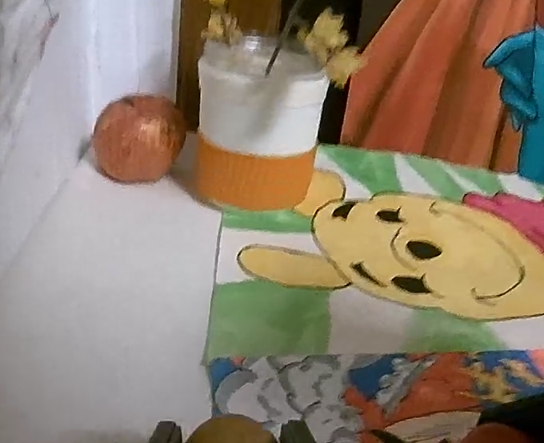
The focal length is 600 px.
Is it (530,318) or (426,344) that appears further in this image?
(530,318)

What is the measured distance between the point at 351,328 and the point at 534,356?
0.308 ft

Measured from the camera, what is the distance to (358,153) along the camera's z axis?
0.47 m

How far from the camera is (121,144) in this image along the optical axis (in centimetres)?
38.5

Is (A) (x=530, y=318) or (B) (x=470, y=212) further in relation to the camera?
(B) (x=470, y=212)

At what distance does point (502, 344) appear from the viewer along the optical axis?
0.28 meters

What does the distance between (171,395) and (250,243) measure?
135 mm

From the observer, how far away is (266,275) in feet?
1.07

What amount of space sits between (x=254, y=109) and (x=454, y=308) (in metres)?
0.16

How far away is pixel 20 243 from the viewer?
309 millimetres

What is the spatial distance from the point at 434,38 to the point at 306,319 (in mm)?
473

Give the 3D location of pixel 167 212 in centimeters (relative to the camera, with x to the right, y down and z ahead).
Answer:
(-6.6, -0.6, 37.5)

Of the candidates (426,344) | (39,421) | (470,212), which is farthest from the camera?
(470,212)

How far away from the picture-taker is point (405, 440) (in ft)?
0.75

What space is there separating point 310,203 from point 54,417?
241 millimetres

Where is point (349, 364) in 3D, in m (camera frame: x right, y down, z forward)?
(0.035, 0.063, 0.256)

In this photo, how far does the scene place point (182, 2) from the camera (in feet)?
1.37

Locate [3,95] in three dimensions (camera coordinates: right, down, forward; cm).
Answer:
(-10.4, -5.2, 21.3)

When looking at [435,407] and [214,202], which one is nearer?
[435,407]

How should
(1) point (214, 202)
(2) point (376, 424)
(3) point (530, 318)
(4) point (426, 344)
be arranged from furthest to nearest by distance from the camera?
(1) point (214, 202), (3) point (530, 318), (4) point (426, 344), (2) point (376, 424)

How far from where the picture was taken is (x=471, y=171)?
484 mm

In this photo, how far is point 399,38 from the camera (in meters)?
0.65

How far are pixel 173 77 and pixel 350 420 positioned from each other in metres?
0.31
